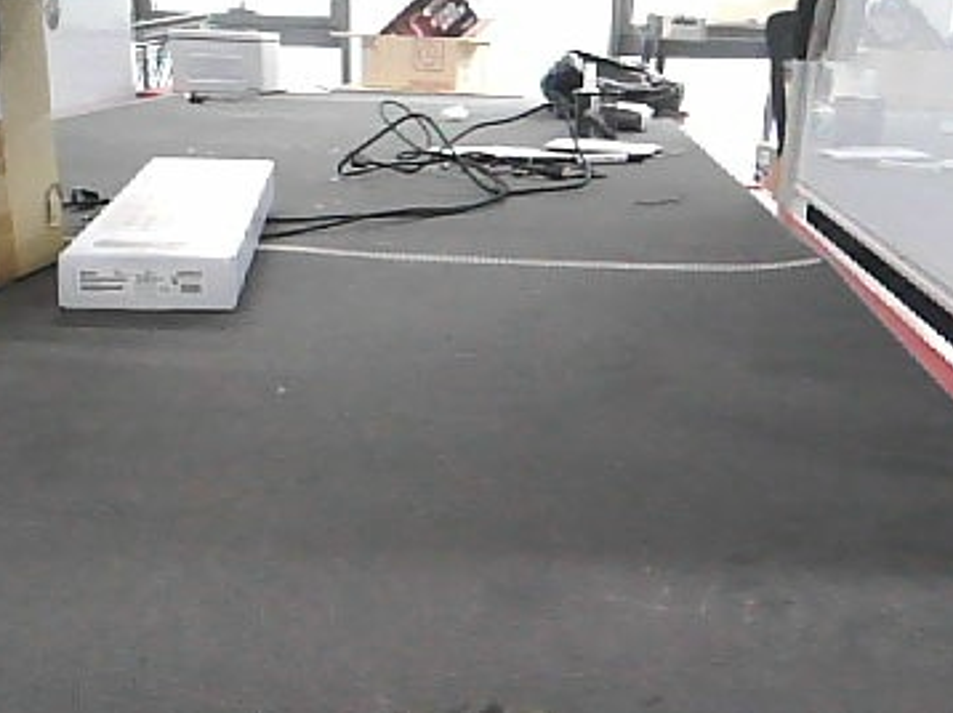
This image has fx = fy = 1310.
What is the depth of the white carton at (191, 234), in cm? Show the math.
Physical size ≈ 14.6 cm
Edge pixels: (83, 234), (259, 234)
Size in the image = 259 - 83 = 176 px
Distance from the camera = focal length * physical size / size in the image = 1310 * 14.6 / 176 = 108.7 cm
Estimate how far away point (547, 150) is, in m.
2.213
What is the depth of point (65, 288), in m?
1.039
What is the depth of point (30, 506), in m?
0.659
